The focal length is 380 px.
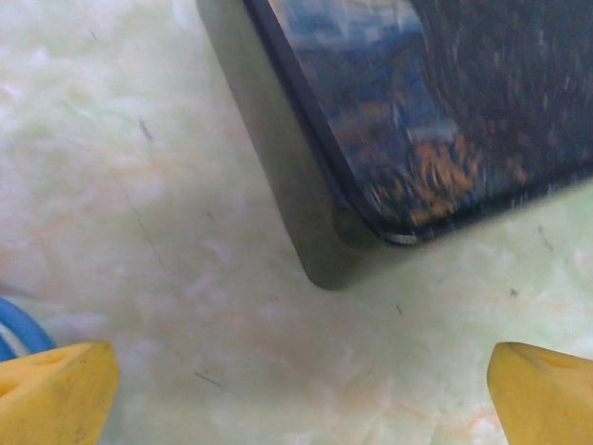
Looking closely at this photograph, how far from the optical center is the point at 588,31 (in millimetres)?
98

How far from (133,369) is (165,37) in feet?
0.515

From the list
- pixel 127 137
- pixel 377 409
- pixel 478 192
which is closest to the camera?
pixel 478 192

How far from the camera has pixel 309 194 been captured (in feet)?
0.332

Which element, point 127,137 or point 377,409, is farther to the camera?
point 127,137

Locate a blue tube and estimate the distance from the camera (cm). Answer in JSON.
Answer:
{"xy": [20, 323], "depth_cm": 13.7}

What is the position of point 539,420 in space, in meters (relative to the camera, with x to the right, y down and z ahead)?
(0.049, 0.040, 0.075)

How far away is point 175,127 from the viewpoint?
6.88 inches

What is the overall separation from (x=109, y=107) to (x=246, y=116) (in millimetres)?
68

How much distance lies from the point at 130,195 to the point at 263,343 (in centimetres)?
8.5

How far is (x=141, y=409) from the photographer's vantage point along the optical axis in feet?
0.455

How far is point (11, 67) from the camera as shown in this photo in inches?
6.97

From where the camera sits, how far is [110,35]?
7.36 inches

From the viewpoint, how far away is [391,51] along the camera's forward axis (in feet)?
0.296

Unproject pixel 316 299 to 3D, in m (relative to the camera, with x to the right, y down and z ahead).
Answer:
(0.008, 0.032, 0.156)

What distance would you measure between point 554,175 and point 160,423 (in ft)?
0.484

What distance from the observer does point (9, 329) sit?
0.137 metres

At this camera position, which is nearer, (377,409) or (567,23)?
(567,23)
